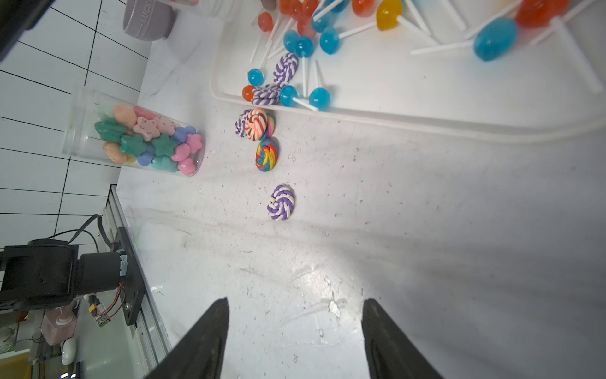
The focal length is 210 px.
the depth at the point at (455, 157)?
Approx. 102 mm.

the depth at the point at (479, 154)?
Approx. 97 mm.

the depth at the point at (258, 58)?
Approx. 213 mm.

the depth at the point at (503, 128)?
Approx. 92 mm.

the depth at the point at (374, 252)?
Approx. 122 mm.

